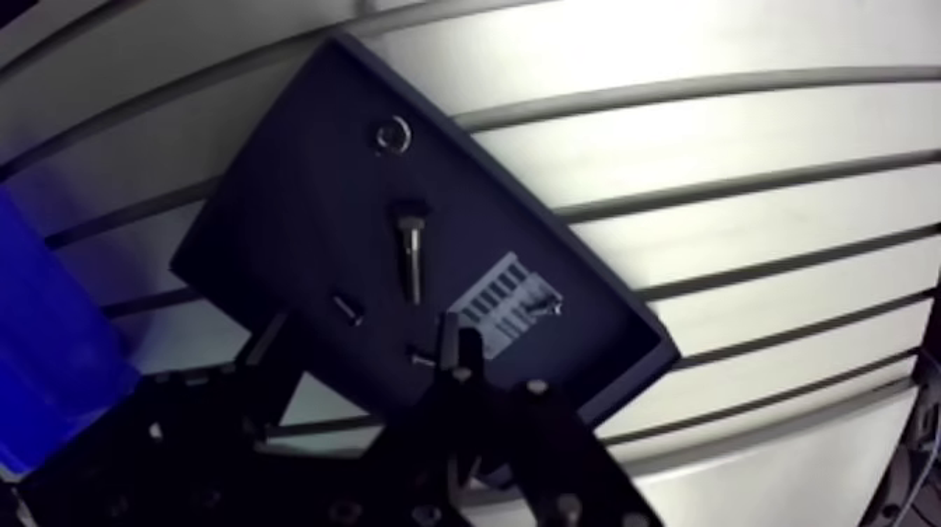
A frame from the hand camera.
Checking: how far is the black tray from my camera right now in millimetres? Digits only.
233
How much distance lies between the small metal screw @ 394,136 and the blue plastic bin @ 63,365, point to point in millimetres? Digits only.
203
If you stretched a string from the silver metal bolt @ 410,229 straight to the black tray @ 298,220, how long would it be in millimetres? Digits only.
55
